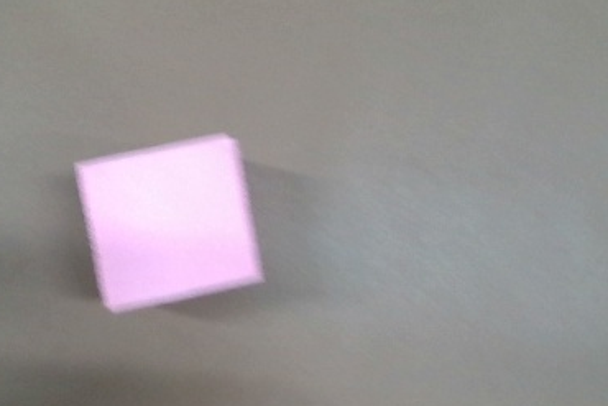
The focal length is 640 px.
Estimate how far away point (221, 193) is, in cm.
25.1
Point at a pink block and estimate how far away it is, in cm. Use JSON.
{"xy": [166, 207], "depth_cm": 24.9}
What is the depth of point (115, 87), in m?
0.308
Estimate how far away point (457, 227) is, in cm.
31.8
